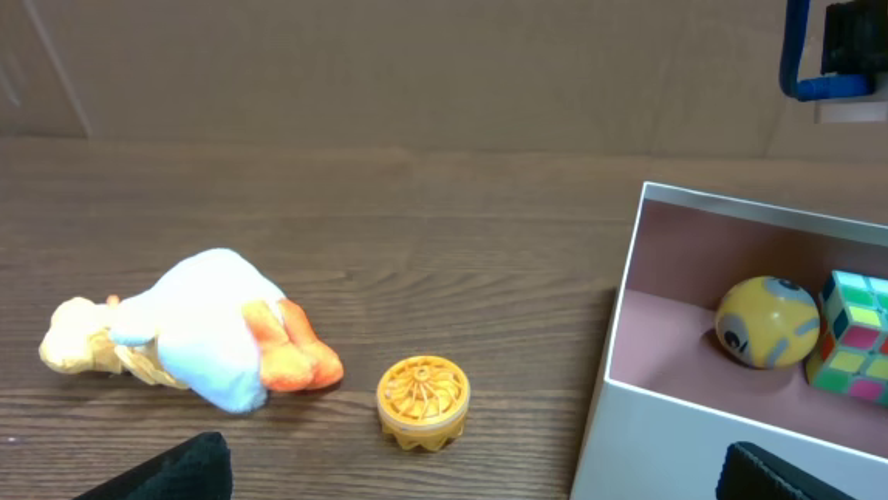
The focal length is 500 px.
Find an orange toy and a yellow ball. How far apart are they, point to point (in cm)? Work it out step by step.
Orange toy: pixel (423, 389), depth ≈ 27.7 cm
Yellow ball: pixel (766, 322), depth ≈ 30.1 cm
Difference across the image ≈ 20.7 cm
Depth difference = 30.1 − 27.7 = 2.4 cm
Distance = √(difference across the image² + depth difference²) = √(20.7² + 2.4²) = 20.8 cm
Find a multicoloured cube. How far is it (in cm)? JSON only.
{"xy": [876, 363], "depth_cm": 29.5}
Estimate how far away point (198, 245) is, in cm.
42.2
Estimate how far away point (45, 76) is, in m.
0.544
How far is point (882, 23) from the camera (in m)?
0.212
